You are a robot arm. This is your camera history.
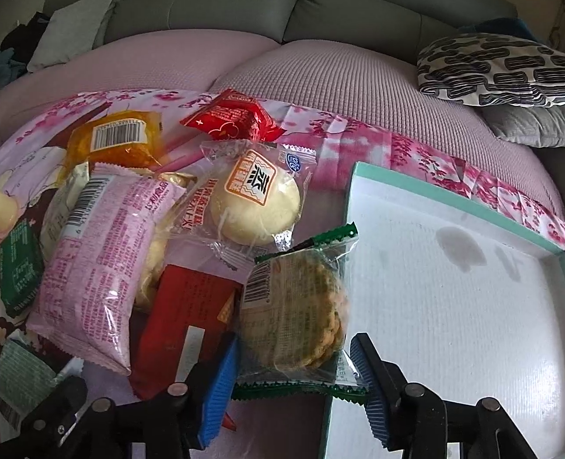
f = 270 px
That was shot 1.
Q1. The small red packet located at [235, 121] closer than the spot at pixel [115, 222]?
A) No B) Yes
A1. A) No

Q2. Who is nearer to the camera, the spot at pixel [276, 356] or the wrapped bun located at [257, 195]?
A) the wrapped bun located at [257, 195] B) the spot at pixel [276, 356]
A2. B) the spot at pixel [276, 356]

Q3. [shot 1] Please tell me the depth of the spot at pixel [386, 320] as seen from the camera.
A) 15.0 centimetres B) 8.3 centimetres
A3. A) 15.0 centimetres

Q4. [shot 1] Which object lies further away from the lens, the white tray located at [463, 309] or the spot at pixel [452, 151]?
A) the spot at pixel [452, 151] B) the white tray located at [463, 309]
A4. A) the spot at pixel [452, 151]

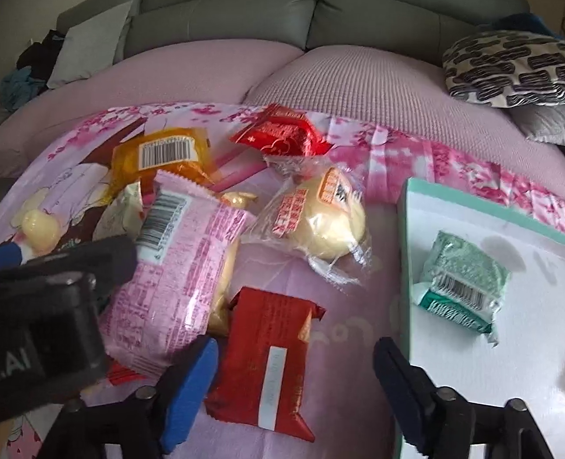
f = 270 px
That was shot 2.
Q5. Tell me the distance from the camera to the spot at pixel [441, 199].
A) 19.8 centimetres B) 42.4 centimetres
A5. A) 19.8 centimetres

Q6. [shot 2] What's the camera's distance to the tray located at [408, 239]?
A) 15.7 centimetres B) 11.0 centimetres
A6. A) 15.7 centimetres

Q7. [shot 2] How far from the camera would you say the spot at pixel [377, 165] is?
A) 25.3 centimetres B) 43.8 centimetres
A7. A) 25.3 centimetres

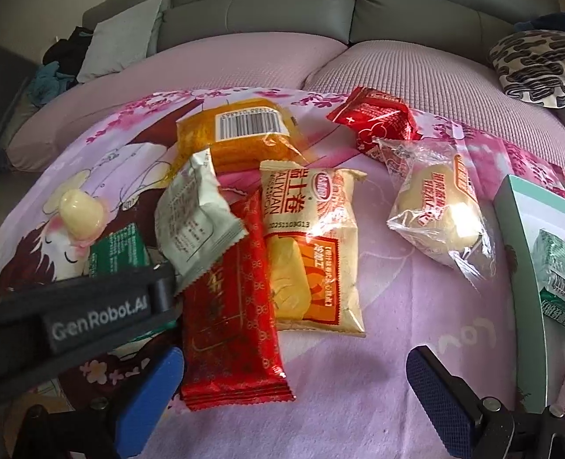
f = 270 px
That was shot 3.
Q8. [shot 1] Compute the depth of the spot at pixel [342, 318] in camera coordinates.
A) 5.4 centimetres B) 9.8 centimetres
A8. B) 9.8 centimetres

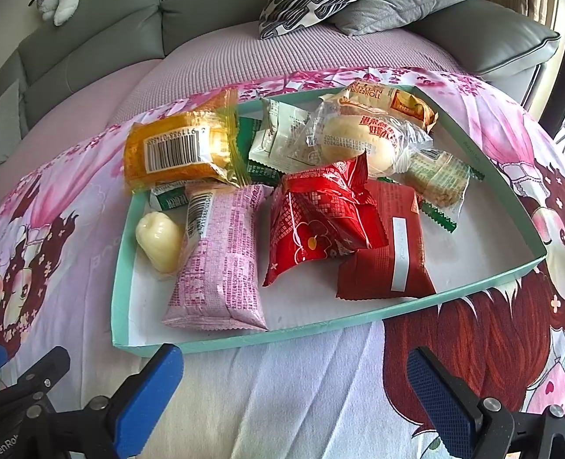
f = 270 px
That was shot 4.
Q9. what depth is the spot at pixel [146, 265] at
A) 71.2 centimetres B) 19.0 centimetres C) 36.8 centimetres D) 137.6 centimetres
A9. B) 19.0 centimetres

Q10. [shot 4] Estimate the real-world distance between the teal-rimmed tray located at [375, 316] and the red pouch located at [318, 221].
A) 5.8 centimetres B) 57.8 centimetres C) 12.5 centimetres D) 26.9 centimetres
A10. A) 5.8 centimetres

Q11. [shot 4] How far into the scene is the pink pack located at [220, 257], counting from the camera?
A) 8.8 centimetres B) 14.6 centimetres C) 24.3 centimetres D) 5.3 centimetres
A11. B) 14.6 centimetres

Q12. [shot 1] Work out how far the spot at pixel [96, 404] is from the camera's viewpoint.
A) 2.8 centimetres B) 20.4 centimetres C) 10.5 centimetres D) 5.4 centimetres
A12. D) 5.4 centimetres

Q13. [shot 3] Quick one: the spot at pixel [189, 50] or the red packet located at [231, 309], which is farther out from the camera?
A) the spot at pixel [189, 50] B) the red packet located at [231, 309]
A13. A) the spot at pixel [189, 50]

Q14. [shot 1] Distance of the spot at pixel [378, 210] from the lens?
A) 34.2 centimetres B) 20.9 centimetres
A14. B) 20.9 centimetres

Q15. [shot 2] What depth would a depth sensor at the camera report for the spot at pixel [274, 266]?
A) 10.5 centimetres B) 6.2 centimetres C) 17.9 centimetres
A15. C) 17.9 centimetres

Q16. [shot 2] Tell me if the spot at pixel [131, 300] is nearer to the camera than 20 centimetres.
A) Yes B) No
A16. A) Yes

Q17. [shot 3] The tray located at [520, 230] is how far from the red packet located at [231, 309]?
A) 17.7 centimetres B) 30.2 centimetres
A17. A) 17.7 centimetres

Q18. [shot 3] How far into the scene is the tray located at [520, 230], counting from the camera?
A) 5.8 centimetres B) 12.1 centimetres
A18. B) 12.1 centimetres

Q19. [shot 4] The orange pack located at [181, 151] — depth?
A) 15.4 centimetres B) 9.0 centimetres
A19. A) 15.4 centimetres

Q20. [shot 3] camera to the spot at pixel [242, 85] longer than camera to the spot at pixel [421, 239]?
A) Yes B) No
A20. A) Yes

